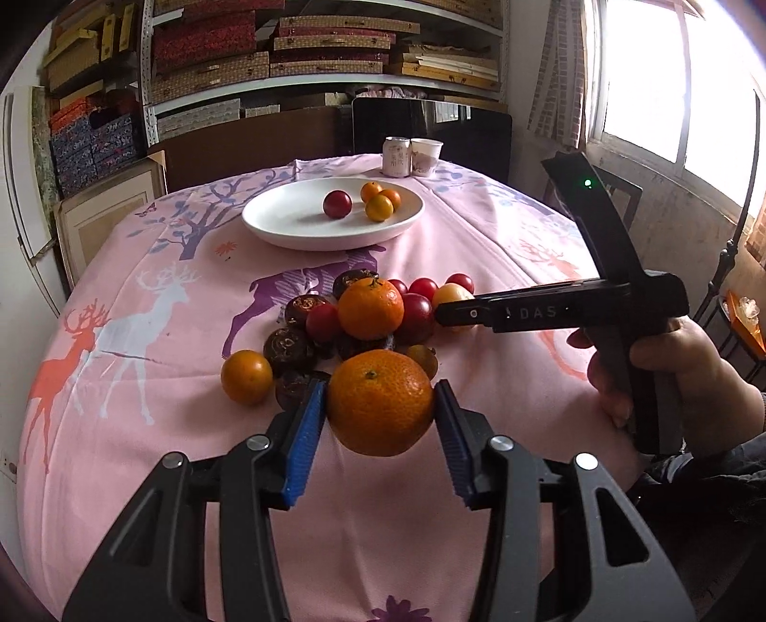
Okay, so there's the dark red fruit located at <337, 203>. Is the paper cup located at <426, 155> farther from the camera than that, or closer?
Farther
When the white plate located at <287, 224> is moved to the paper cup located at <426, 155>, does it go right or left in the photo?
Right
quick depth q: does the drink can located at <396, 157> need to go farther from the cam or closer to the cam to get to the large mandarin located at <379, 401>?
Closer
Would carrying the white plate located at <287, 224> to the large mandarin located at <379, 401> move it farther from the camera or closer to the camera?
Closer
